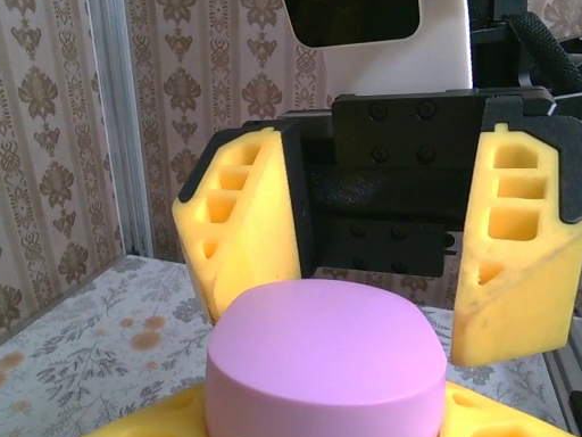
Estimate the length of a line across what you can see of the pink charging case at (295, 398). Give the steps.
Physical size ≈ 3.5 cm
Edges: (205, 398), (443, 398)
Size in pixels = 443 - 205 = 238 px
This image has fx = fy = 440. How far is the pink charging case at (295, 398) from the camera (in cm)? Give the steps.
Distance from the camera = focal length × physical size / size in pixels = 440 × 3.5 / 238 = 6.5 cm
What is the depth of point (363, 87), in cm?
16.3
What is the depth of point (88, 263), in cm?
77.5
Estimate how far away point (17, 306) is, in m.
0.641
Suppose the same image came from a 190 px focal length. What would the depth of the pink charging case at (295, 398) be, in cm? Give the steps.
Distance from the camera = focal length × physical size / size in pixels = 190 × 3.5 / 238 = 2.8 cm
